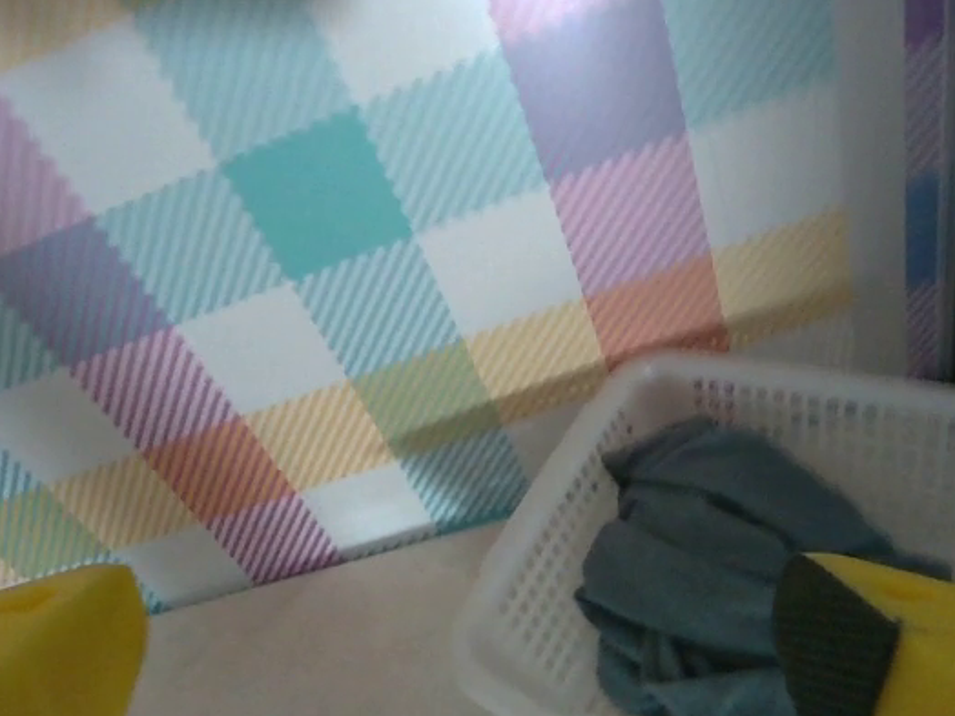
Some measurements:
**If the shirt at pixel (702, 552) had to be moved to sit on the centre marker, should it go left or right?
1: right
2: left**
2

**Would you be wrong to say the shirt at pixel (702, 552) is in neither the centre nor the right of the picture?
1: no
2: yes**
2

